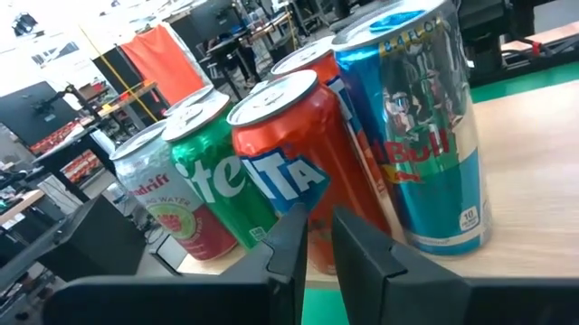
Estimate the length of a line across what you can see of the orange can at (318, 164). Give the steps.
True size ≈ 5.5 cm
Opposite edges: (268, 198), (352, 142)
Apparent size = √((352 − 268)² + (198 − 142)²) = 101 px
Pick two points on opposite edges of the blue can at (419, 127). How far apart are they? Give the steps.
True size ≈ 5.0 cm
Opposite edges: (367, 135), (474, 120)
Apparent size = √((474 − 367)² + (135 − 120)²) = 108 px
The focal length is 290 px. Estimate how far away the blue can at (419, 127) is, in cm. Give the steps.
Depth = focal length × true size ÷ apparent size = 290 × 5.0 ÷ 108 = 13.4 cm
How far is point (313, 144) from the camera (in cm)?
14.2
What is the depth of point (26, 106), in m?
2.419
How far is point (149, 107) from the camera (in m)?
4.004
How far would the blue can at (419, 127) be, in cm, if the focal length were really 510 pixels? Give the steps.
Depth = focal length × true size ÷ apparent size = 510 × 5.0 ÷ 108 = 23.6 cm
